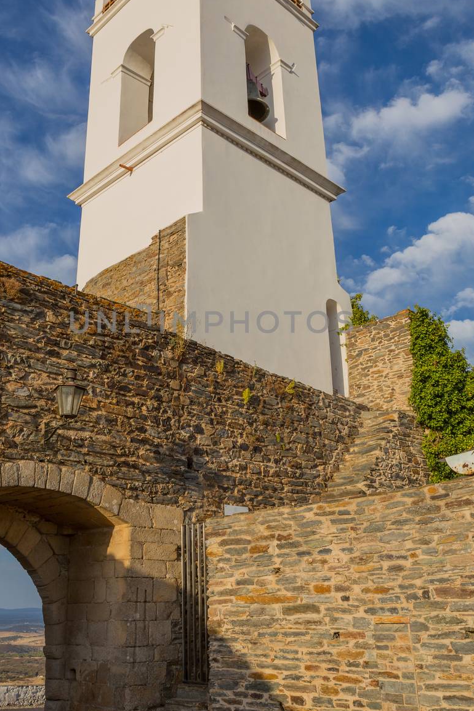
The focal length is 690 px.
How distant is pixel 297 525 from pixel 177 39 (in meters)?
10.9

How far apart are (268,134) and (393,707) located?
1121 cm

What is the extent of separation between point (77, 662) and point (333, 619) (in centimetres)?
279

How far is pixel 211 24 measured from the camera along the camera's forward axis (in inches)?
537

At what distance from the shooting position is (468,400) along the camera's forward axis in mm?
11586

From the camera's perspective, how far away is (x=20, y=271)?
6716 millimetres

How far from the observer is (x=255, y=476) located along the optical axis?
28.3 feet

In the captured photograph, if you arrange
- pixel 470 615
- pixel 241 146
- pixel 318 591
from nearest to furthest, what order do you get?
pixel 470 615, pixel 318 591, pixel 241 146

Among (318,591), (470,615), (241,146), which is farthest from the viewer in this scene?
(241,146)

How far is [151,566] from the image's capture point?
7054 mm

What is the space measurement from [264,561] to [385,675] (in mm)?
1537

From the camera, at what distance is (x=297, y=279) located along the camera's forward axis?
44.4ft

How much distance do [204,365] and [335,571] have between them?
3163 mm

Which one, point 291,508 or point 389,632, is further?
point 291,508

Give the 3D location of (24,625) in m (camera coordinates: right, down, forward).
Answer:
(-16.60, 20.96, 54.53)

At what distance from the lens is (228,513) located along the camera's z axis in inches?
316

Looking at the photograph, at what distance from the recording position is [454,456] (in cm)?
552

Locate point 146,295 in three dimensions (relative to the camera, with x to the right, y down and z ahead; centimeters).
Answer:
(-157, -104, 1188)

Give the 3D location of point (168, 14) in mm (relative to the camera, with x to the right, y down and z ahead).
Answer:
(-1436, -7213, 14245)

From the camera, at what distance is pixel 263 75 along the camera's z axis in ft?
50.7

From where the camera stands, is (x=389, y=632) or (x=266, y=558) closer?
(x=389, y=632)

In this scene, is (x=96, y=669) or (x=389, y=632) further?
(x=96, y=669)

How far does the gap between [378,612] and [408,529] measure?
0.69 m
